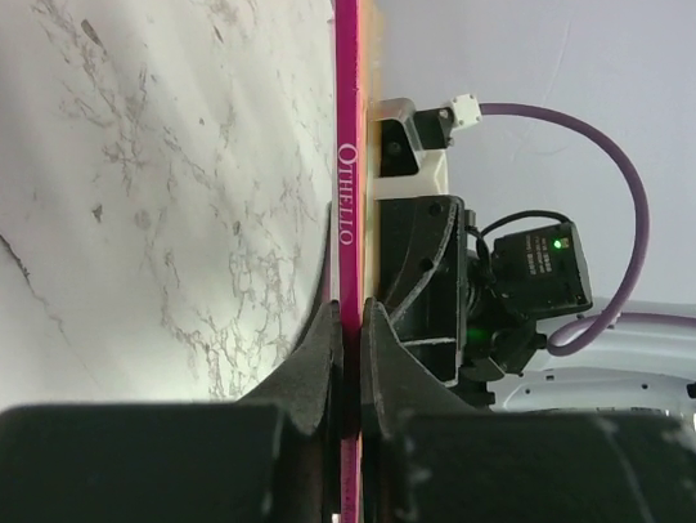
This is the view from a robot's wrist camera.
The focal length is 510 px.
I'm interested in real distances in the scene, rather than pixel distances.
Measured point to point, point (468,345) and point (643,178) are 50 cm apart.
The distance between the lens and point (468,345) is 37 cm.
From the lens, point (27,506) is about 3 cm away.
The distance between the lens and point (61,331) is 25 cm.
In camera coordinates, point (682,123) has a depth of 64 cm.
The camera is separated from point (643,178) by 70 cm.
